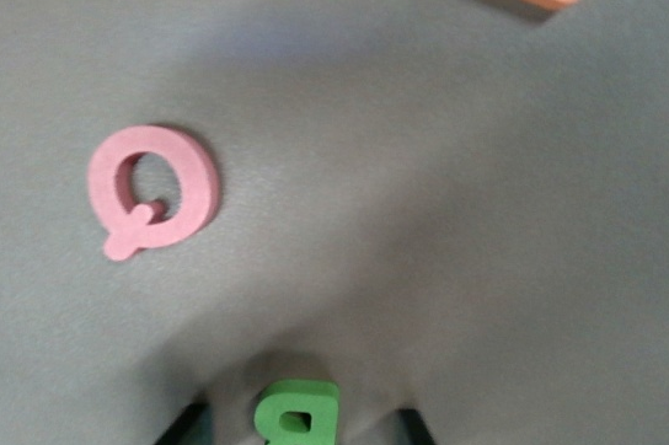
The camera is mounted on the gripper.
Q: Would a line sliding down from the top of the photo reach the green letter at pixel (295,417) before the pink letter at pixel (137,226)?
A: No
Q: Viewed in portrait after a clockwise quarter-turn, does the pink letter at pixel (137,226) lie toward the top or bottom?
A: Top
